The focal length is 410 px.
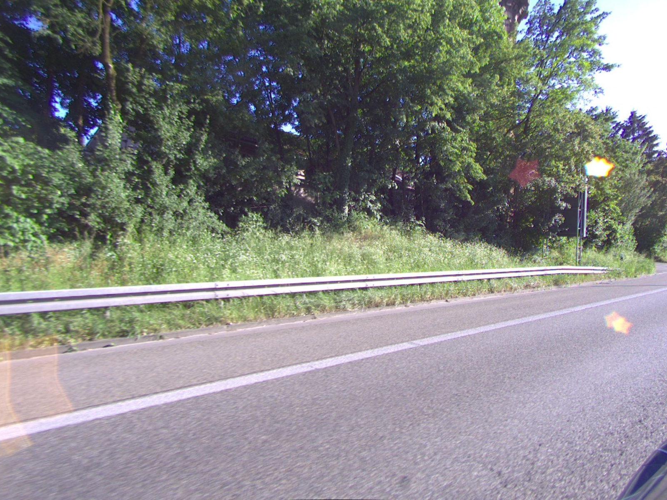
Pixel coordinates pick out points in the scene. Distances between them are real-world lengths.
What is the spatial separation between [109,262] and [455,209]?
16.6 m

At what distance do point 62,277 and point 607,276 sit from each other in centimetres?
2309

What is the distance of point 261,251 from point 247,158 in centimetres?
364

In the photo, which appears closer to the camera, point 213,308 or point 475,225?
point 213,308

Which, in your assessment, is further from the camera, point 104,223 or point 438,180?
point 438,180

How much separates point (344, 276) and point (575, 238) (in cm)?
2136

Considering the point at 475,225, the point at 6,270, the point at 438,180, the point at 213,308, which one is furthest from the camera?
the point at 475,225

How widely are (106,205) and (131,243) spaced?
104 centimetres

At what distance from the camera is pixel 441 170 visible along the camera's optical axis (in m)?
19.5

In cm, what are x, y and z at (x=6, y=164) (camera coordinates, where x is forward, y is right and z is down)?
(879, -691, -173)

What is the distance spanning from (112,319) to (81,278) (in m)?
2.66

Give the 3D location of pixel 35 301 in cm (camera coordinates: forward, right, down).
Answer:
(626, -447, 74)

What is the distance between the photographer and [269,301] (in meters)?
8.76

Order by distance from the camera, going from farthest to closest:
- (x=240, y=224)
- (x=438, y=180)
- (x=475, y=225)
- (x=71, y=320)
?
1. (x=475, y=225)
2. (x=438, y=180)
3. (x=240, y=224)
4. (x=71, y=320)

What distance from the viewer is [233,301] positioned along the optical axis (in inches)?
325

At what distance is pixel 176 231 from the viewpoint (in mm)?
11139

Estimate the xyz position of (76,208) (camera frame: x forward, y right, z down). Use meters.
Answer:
(10.17, -6.28, -0.96)

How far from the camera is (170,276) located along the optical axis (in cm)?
916

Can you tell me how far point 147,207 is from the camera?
451 inches

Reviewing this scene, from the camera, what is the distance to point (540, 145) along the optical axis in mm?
20441

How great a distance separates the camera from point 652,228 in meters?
43.0

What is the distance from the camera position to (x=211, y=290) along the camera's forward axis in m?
8.01

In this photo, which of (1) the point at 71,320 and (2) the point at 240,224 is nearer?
(1) the point at 71,320
